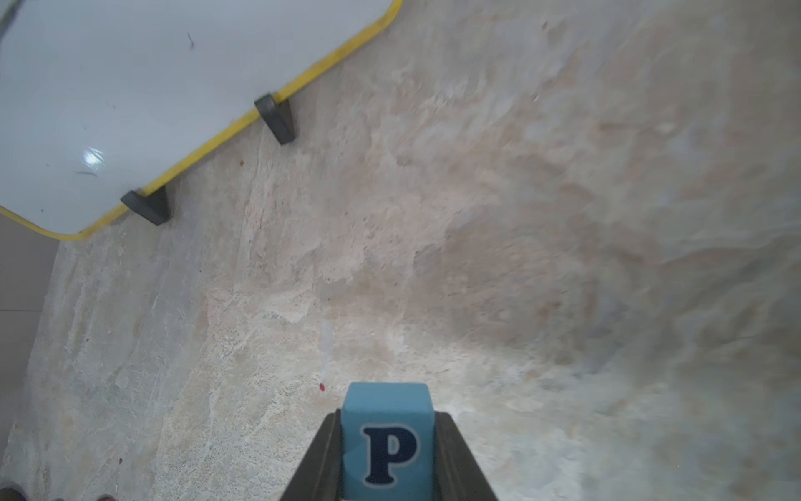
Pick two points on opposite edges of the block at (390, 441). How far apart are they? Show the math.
True size ≈ 2.5 cm
Edge pixels: (343, 441), (433, 441)
Apparent size = 433 - 343 = 90 px
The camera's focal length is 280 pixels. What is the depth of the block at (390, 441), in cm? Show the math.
Distance from the camera = focal length * true size / apparent size = 280 * 2.5 / 90 = 7.8 cm
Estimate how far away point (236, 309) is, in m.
0.224
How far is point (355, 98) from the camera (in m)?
0.210
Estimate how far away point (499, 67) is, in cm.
17.9
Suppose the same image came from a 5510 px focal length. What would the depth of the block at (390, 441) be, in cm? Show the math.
Distance from the camera = focal length * true size / apparent size = 5510 * 2.5 / 90 = 153.1 cm
